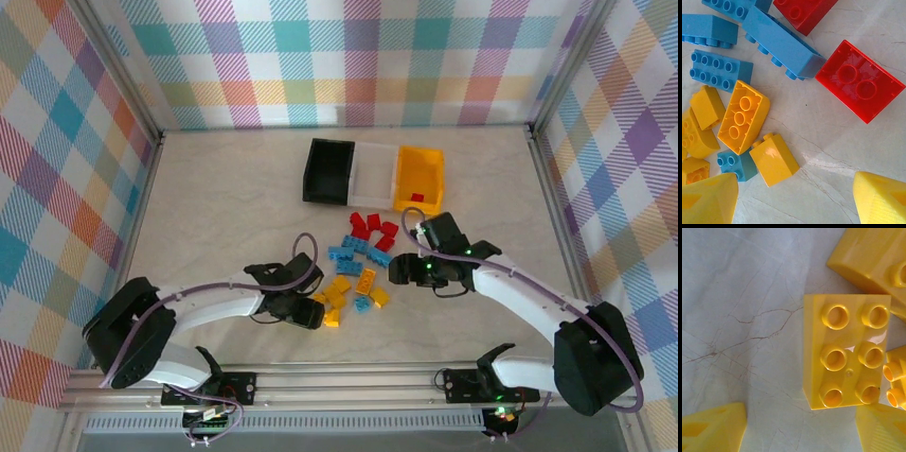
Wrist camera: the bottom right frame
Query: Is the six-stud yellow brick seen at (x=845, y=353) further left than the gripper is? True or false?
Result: false
